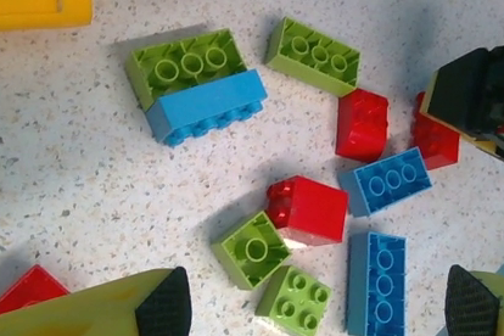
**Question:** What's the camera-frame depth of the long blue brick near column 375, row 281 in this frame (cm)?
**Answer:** 29.7

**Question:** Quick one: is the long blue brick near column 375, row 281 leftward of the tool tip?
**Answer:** No

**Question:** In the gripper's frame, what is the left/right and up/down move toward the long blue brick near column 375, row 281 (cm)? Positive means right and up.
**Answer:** 3.5, -15.2

